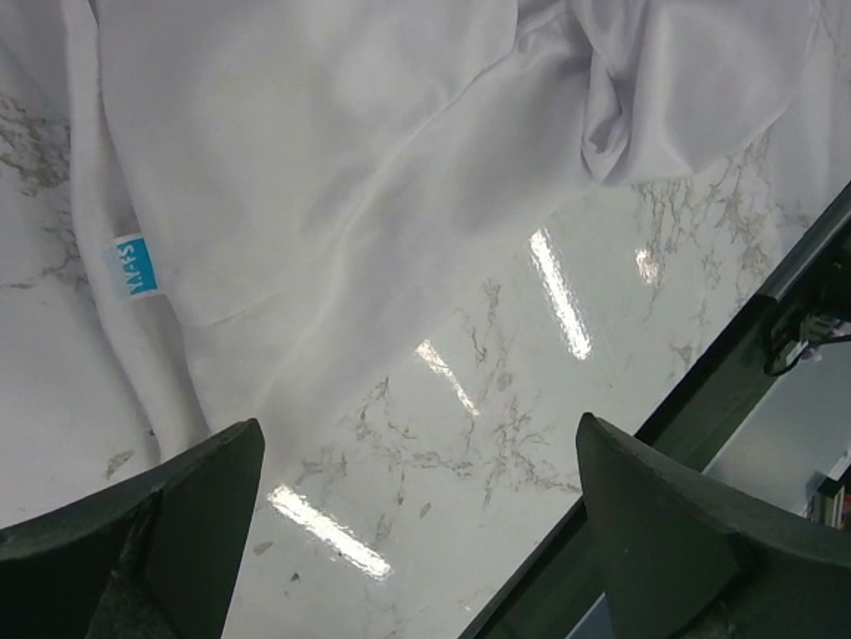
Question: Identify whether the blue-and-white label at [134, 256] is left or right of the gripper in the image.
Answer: left

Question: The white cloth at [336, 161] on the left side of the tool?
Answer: yes

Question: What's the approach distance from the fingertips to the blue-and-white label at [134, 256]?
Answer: roughly 7.5cm

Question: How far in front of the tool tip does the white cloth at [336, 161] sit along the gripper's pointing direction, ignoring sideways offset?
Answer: roughly 11.5cm

